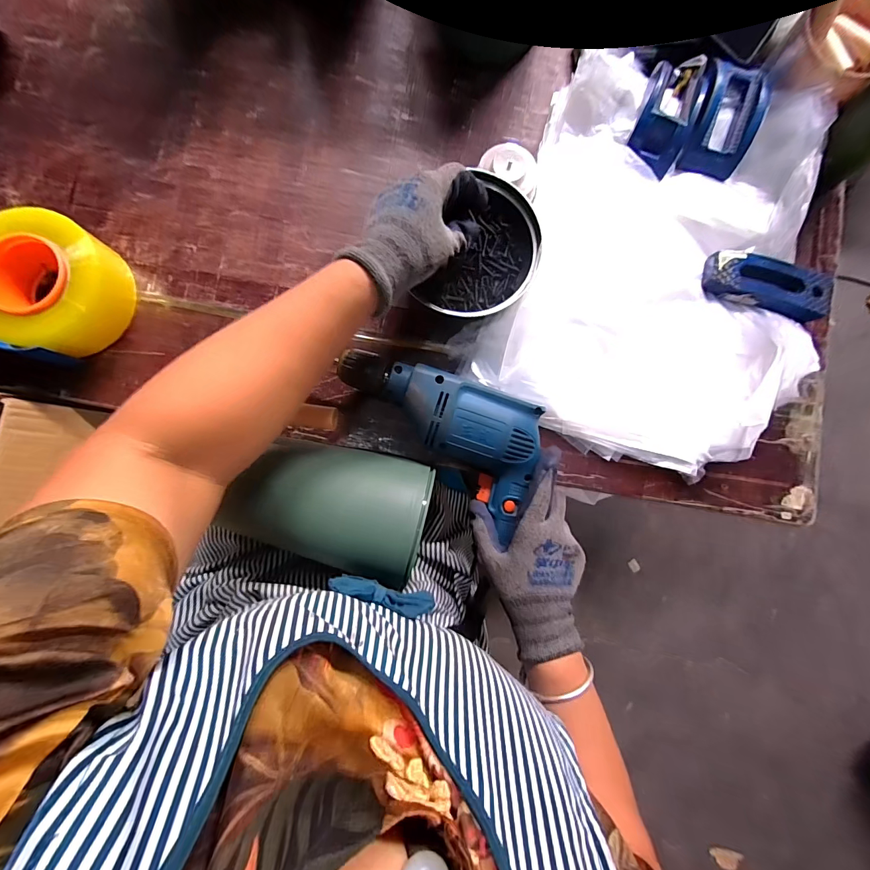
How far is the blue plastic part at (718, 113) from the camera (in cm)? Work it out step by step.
Opposite edges: (743, 67), (708, 177)
Actual size ≈ 13.5 cm
Size in pixels = √((743 − 708)² + (177 − 67)²) = 115 px
Focal length ≈ 380 px
Depth = focal length × actual size ÷ size in pixels = 380 × 13.5 ÷ 115 = 44.6 cm
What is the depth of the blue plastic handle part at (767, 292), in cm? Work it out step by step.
Opposite edges: (703, 267), (831, 304)
Actual size ≈ 15.5 cm
Size in pixels = √((831 − 703)² + (304 − 267)²) = 133 px
Depth = focal length × actual size ÷ size in pixels = 380 × 15.5 ÷ 133 = 44.3 cm
